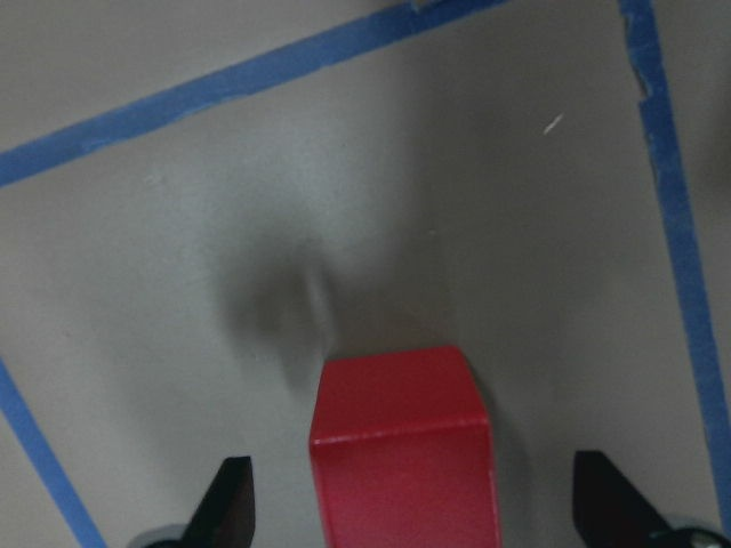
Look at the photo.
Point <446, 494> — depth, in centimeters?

It's roughly 14.6 cm from the lens.

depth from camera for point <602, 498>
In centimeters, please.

Looks like 12.5 cm.

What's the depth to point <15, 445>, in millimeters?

Depth: 194 mm.

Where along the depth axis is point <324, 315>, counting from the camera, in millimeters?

It's about 183 mm away.

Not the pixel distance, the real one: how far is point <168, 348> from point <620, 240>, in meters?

Roughly 0.159 m.

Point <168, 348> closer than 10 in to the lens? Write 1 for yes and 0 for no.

1

